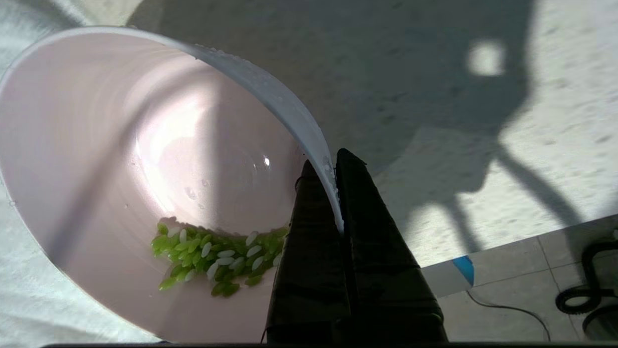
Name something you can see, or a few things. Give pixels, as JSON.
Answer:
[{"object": "pink bowl", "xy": [114, 159]}]

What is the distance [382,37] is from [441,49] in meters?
0.024

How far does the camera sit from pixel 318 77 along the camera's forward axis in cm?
14.1

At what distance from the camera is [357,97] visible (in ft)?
0.469

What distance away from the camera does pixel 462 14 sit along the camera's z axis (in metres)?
0.119

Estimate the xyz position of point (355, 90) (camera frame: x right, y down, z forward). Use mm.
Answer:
(21, -37, 141)

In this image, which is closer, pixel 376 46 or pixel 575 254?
pixel 376 46

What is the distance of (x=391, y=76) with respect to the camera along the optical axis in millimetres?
136

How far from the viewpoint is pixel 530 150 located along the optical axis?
0.142m

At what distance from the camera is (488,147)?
0.145 metres

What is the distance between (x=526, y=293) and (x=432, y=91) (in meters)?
1.448

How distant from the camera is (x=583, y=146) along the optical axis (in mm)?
138

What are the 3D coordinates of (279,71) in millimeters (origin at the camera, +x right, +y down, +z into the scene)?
(-13, -45, 143)

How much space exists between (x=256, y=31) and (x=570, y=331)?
1745 millimetres

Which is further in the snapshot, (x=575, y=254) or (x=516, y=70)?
(x=575, y=254)

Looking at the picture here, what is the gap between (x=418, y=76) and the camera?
0.134 m

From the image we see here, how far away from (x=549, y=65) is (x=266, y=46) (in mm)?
114
